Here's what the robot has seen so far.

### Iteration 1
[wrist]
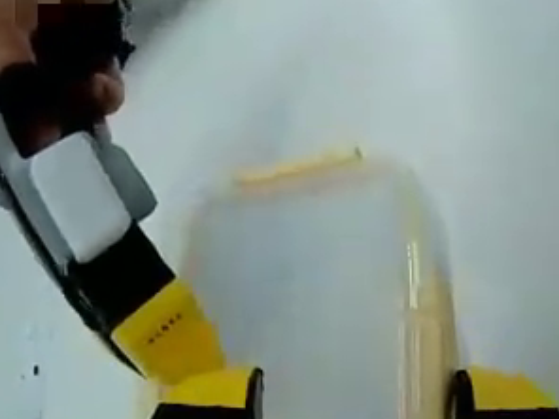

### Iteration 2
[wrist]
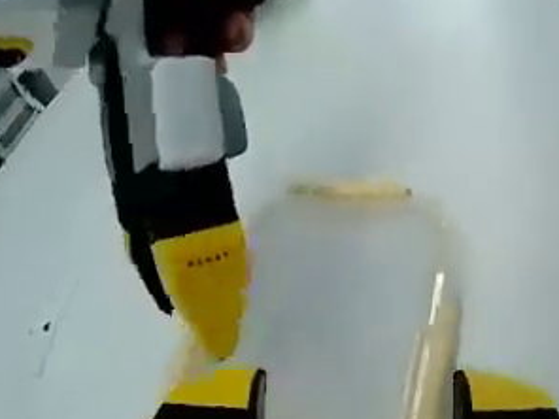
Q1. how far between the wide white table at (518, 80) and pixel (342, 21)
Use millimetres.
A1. 269 millimeters

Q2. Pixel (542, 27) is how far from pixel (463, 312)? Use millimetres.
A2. 325 millimeters

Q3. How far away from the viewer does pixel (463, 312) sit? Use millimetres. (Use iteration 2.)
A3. 202 millimeters

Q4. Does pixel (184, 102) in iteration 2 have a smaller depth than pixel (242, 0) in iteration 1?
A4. yes

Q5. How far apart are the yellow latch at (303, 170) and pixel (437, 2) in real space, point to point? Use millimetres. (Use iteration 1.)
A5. 187 millimeters

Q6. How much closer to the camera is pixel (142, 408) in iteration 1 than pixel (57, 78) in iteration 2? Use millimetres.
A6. 2506 millimeters

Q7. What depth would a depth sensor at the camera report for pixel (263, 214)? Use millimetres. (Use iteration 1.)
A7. 263 millimeters

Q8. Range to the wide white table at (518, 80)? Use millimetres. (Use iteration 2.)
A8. 290 millimeters

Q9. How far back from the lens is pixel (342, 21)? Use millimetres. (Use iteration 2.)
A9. 484 millimeters

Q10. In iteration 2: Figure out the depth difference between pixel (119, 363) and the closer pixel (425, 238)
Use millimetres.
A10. 45 millimeters

